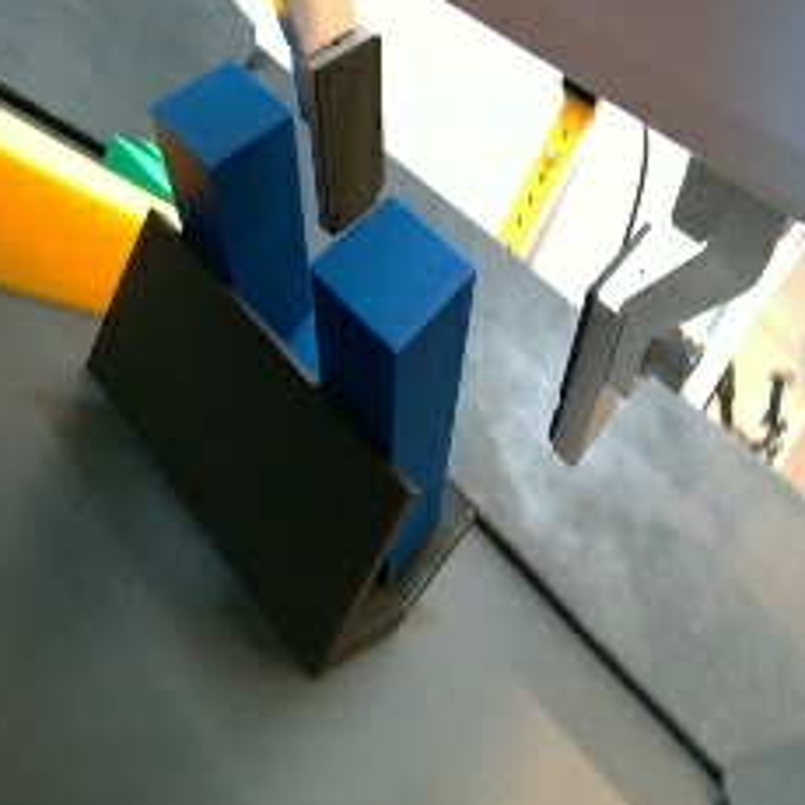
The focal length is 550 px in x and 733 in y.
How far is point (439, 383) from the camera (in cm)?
15.2
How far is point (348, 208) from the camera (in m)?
0.160
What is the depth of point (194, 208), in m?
0.167
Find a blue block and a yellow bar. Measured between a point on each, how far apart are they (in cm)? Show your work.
Blue block: pixel (393, 299), depth: about 13.0 cm
Yellow bar: pixel (54, 225), depth: about 19.5 cm
Gap in the image plane: about 12.9 cm
Depth gap = 19.5 - 13.0 = 6.5 cm
Distance = sqrt(gap in the image plane^2 + depth gap^2) = sqrt(12.9^2 + 6.5^2) = 14.4 cm
